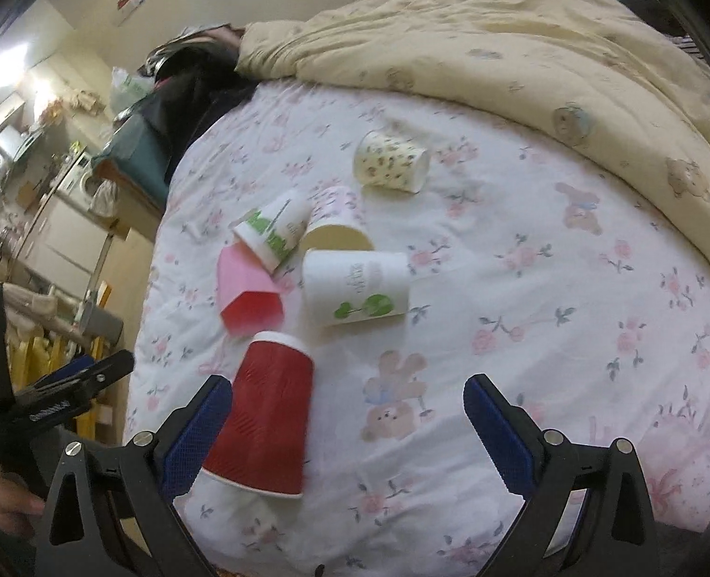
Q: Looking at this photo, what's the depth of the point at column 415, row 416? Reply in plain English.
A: The camera is 8.1 inches from the point at column 415, row 416.
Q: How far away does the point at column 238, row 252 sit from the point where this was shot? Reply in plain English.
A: The point at column 238, row 252 sits about 11.7 inches away.
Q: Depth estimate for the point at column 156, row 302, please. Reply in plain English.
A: About 14.5 inches.
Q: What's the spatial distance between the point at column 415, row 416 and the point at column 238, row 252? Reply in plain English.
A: Estimated: 9.5 inches.
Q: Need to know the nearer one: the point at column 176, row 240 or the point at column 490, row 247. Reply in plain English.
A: Going with the point at column 490, row 247.
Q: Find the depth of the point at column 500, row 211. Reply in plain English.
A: That's 10.2 inches.
